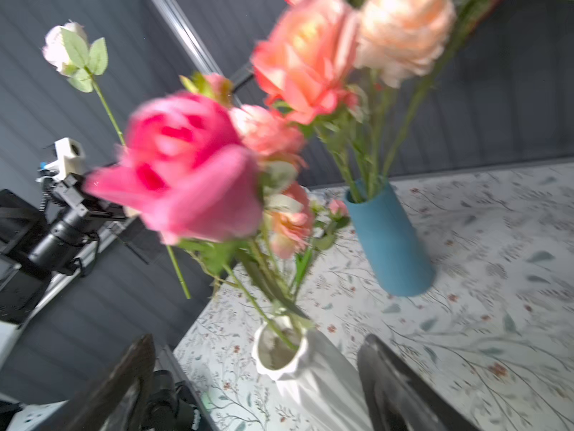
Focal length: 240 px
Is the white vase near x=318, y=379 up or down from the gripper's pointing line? It's down in the gripper's frame.
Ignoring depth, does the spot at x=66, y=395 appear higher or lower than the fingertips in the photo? The spot at x=66, y=395 is lower in the photo.
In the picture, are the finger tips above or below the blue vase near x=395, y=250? The finger tips appear below the blue vase near x=395, y=250 in the picture.
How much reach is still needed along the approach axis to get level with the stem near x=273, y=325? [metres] The stem near x=273, y=325: 0.132 metres.
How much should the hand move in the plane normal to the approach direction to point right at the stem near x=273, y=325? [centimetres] Move the gripper 2.1 centimetres right and 15.1 centimetres down.
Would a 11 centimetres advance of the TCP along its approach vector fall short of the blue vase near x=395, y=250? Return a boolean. true
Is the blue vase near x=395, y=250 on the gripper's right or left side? The answer is right.
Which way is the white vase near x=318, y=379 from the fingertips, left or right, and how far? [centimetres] Should be 6.4 centimetres right.
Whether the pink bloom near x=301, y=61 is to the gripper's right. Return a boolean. true
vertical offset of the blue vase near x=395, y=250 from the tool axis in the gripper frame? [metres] It's 0.145 metres down.
